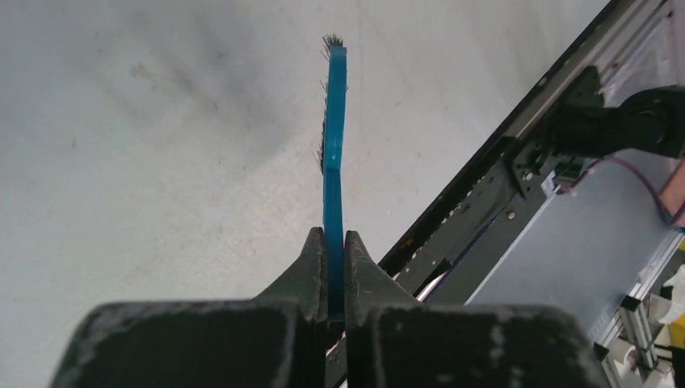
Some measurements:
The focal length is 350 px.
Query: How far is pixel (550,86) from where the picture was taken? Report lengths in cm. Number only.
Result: 45.2
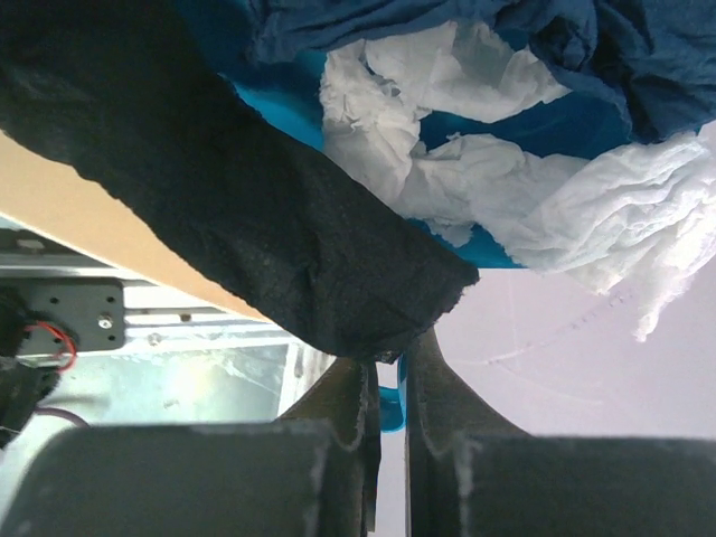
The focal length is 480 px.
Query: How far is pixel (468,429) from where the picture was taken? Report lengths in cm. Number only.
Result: 7.0
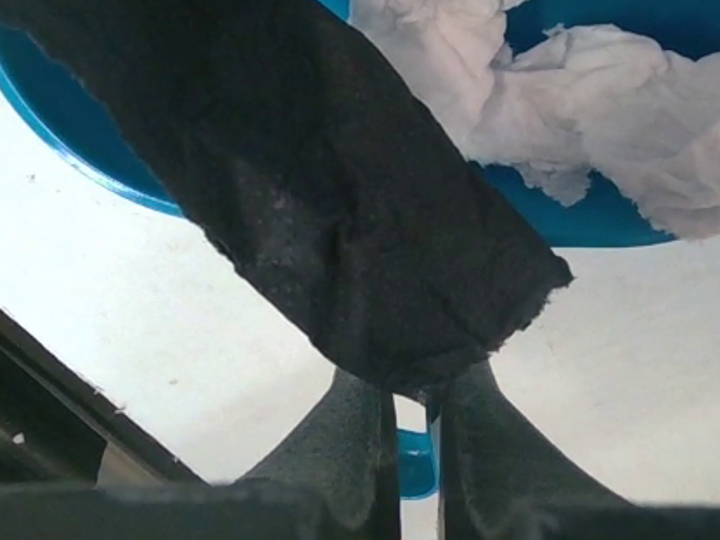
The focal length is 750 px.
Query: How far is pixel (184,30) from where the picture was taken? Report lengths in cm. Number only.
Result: 7.5
